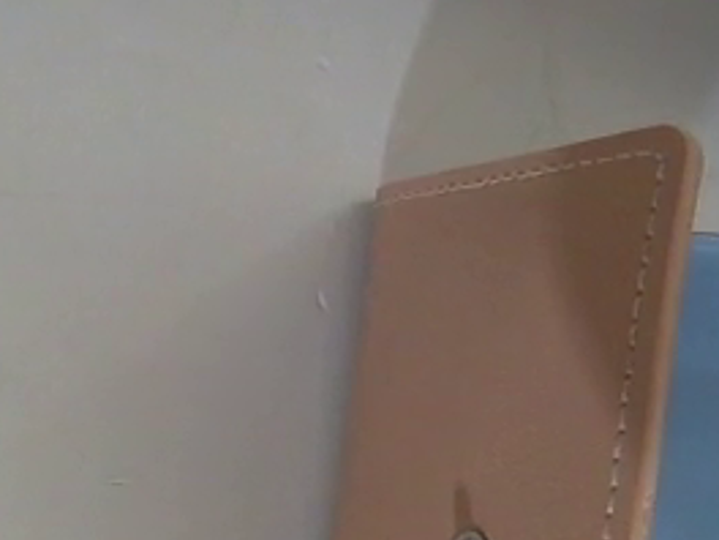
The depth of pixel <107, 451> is 5 inches.
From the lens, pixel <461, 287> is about 6 inches away.
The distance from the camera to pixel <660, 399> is 4 inches.
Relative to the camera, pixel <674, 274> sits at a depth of 4 inches.
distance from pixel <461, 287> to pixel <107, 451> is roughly 2 inches
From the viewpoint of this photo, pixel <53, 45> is 5 inches away.
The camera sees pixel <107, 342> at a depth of 5 inches.
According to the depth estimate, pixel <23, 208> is 5 inches from the camera.
